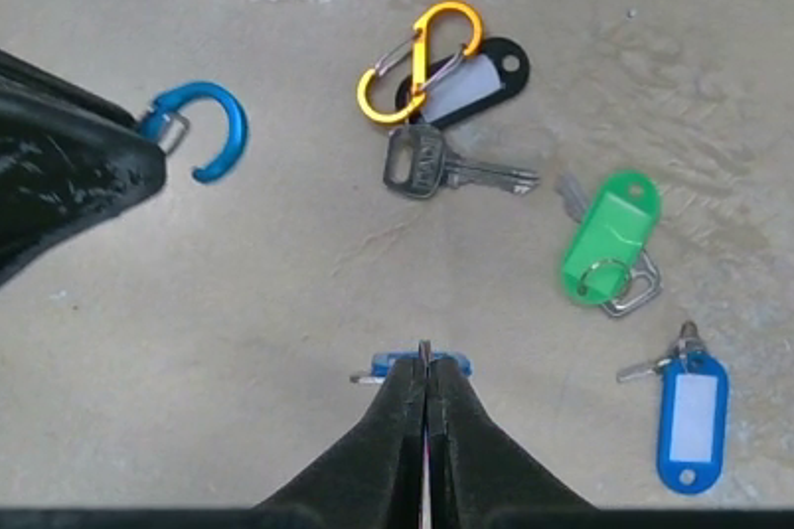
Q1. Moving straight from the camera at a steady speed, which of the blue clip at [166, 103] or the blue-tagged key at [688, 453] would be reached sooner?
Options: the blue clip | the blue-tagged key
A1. the blue clip

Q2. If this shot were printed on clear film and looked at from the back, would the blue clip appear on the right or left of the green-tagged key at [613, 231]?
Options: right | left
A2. right

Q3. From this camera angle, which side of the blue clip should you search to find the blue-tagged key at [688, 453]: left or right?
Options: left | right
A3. right

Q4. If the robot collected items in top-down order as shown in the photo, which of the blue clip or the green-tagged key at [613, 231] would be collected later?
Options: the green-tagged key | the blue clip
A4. the green-tagged key

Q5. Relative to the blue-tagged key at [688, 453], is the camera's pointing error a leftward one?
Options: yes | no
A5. yes

